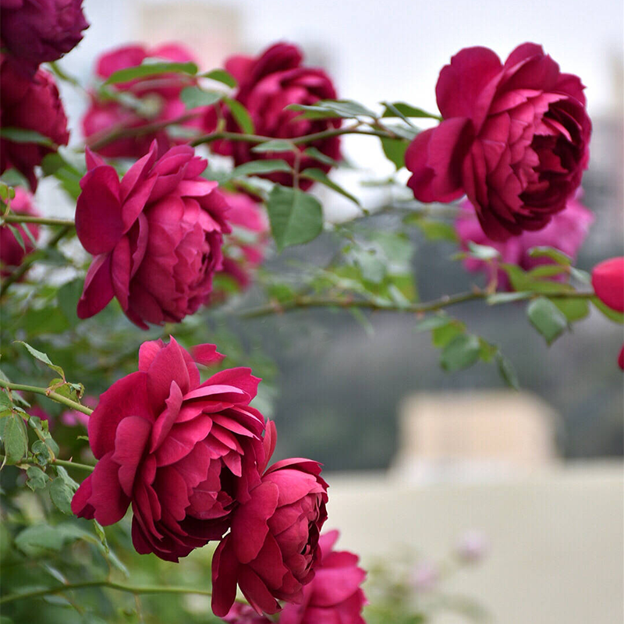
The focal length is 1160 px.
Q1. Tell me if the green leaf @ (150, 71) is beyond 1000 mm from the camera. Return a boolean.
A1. false

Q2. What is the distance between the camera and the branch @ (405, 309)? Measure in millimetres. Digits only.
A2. 597

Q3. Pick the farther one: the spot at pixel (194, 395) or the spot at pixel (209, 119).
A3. spot at pixel (209, 119)

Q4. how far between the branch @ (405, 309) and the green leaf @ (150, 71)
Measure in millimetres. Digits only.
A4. 174

